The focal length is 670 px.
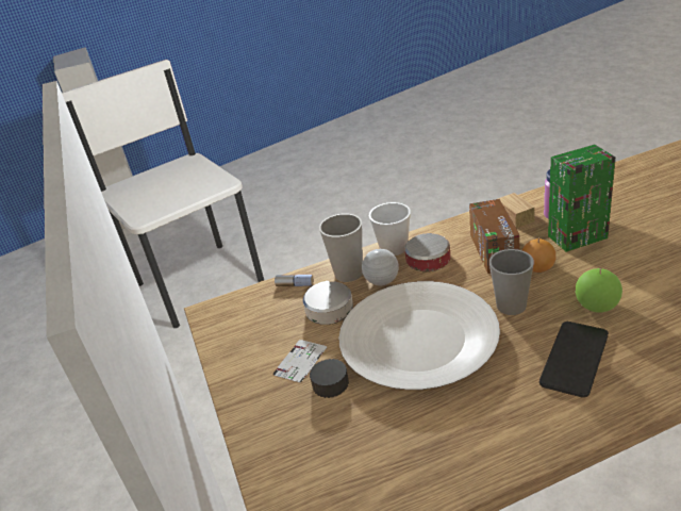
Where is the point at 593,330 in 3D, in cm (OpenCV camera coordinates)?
(39.5, 11.7, 102.8)

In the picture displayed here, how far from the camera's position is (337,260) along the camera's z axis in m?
1.210

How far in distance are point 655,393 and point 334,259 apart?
572mm

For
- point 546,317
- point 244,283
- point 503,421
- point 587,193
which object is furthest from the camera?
point 244,283

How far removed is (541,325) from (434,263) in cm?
23.4

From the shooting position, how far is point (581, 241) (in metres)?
1.215

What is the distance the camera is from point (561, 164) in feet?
3.754

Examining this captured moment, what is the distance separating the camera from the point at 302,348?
1108mm

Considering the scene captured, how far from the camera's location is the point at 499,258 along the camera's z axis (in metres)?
1.096

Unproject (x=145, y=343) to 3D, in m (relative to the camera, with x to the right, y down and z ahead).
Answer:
(-0.278, 0.125, 0.969)

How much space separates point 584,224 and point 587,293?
20.0 cm

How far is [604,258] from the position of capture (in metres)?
1.186

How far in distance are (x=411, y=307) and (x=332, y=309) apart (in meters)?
0.136

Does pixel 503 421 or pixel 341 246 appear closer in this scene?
pixel 503 421

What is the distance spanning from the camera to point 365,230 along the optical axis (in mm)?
2972

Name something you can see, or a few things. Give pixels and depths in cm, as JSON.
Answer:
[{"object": "box", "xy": [580, 197], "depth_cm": 116.0}, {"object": "can", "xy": [328, 302], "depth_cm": 114.2}, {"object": "ball", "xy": [380, 267], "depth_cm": 117.4}, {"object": "plate", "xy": [419, 334], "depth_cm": 108.7}]

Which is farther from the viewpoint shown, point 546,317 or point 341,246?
point 341,246

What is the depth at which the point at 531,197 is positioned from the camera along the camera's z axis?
139.2 centimetres
